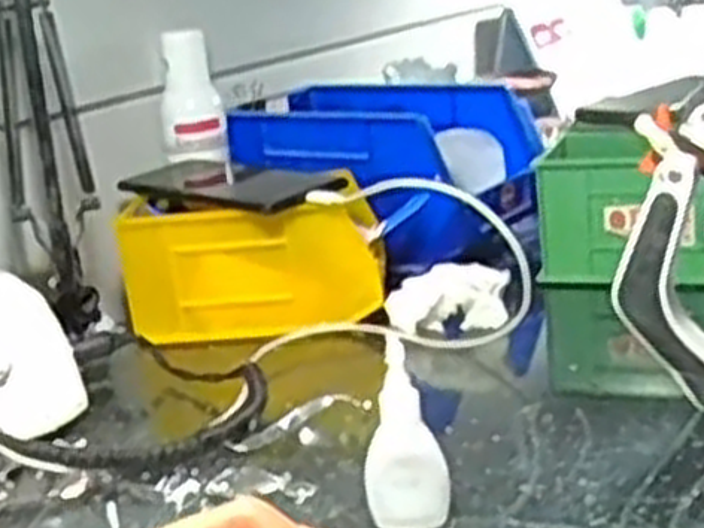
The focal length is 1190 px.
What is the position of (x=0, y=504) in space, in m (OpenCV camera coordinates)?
(-0.174, 0.119, 0.580)

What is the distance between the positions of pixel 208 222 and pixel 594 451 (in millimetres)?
297

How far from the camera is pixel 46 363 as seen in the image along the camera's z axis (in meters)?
0.657

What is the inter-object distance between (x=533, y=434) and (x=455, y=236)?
26.0cm

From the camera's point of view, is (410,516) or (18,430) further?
(18,430)

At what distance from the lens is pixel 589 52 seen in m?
1.390

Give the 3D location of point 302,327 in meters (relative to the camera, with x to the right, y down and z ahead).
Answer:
(-0.033, 0.042, 0.780)

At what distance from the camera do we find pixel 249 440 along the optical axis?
625 millimetres

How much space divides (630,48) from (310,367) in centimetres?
77.4

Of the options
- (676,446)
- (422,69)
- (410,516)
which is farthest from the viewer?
(422,69)

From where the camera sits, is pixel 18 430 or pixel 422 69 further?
pixel 422 69

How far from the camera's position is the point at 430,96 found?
971 mm

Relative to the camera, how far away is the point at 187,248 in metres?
0.762

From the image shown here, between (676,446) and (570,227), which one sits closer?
(676,446)

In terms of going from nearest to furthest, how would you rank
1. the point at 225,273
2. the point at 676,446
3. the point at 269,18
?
the point at 676,446, the point at 225,273, the point at 269,18

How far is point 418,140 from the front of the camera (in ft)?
2.773

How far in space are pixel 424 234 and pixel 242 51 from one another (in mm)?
985

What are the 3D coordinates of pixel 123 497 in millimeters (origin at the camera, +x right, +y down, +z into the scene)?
(-111, 113, 573)

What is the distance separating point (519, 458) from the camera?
1.902 feet

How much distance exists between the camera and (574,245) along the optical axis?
0.824 m

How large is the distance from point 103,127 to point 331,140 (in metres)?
0.171

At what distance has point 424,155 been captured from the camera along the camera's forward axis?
33.27 inches

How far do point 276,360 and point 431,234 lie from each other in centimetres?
17.1
